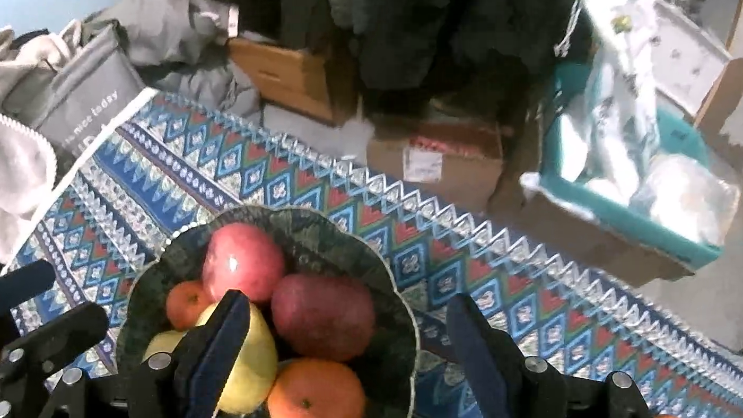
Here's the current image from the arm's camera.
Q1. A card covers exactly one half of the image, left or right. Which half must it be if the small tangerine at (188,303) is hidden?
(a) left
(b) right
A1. (a)

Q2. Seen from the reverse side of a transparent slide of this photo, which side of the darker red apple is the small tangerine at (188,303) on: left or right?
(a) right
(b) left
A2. (a)

